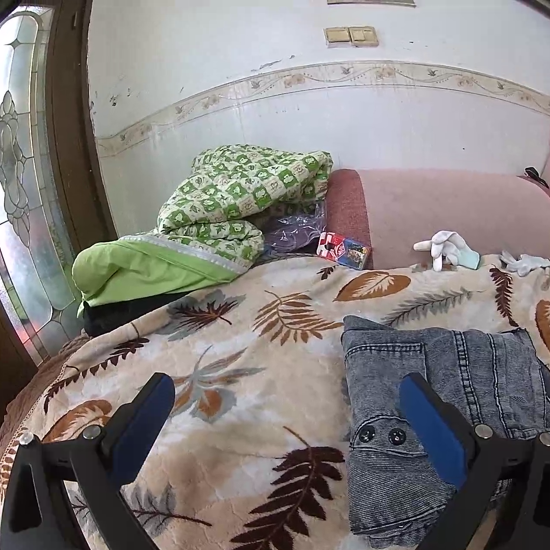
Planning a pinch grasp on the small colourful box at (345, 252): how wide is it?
approx. 2.3 inches
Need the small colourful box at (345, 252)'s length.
approx. 4.8 inches
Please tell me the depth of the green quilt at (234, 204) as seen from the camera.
approx. 21.4 inches
